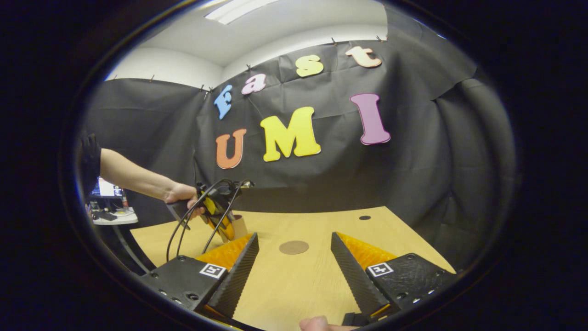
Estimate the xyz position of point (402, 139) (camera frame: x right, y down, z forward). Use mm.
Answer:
(492, -159, 537)

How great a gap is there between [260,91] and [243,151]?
0.545m

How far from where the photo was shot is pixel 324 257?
1.006 ft

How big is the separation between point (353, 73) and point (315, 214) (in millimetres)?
924

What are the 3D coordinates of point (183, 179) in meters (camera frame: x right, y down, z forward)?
(-1.061, 0.099, 1.097)

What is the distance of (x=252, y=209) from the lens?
85.4 centimetres

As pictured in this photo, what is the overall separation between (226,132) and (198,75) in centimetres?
146.2

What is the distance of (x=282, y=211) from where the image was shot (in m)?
0.785

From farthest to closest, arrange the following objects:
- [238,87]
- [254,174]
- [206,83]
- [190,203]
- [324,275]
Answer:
[206,83]
[238,87]
[254,174]
[190,203]
[324,275]

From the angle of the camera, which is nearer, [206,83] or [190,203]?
[190,203]

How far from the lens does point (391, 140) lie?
0.560 m

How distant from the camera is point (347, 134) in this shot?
2.123 feet

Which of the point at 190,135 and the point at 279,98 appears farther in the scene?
the point at 190,135

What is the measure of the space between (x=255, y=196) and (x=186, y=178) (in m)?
0.857

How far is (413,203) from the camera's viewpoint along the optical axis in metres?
0.517

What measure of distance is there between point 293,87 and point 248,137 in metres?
0.490

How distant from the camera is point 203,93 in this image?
1278mm

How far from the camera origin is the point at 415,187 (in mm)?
515

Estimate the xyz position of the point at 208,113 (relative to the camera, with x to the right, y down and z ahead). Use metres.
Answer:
(-0.906, -0.667, 1.230)

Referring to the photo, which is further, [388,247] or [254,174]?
[254,174]

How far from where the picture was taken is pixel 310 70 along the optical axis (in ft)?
2.540

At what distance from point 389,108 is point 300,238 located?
2.460 ft

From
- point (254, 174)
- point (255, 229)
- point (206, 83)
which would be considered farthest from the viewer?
point (206, 83)
